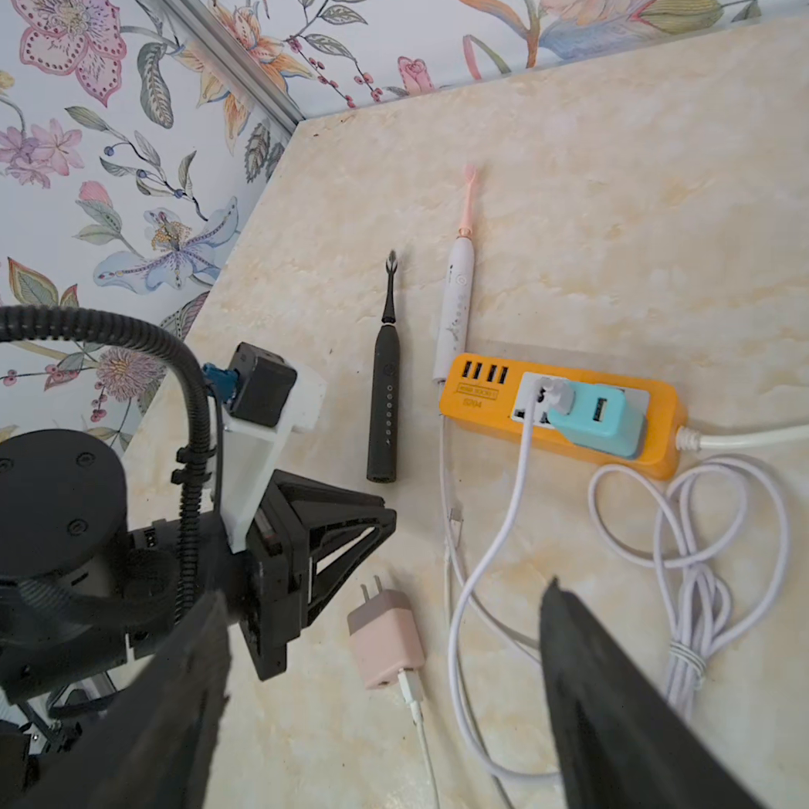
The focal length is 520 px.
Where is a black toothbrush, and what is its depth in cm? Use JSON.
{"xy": [385, 347], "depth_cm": 46.7}
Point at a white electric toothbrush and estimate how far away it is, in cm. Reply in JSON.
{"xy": [462, 254], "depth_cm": 46.3}
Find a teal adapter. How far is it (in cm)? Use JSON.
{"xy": [601, 424], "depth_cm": 27.5}
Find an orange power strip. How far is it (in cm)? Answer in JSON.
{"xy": [483, 399], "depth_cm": 37.5}
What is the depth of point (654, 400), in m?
0.303
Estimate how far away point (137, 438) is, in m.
0.701
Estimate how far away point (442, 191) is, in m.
0.544
